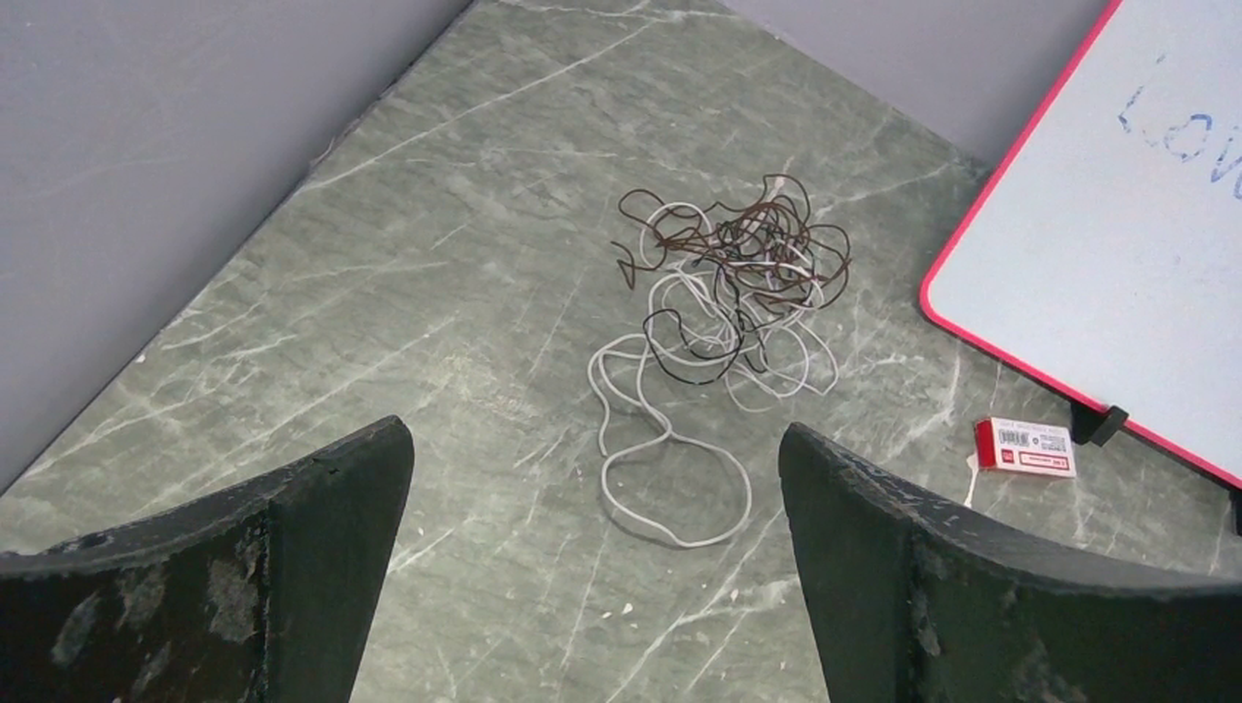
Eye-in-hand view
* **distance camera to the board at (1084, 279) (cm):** 45
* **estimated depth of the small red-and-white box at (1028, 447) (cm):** 45
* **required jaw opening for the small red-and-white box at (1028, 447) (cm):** 4
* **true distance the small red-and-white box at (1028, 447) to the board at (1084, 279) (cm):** 13
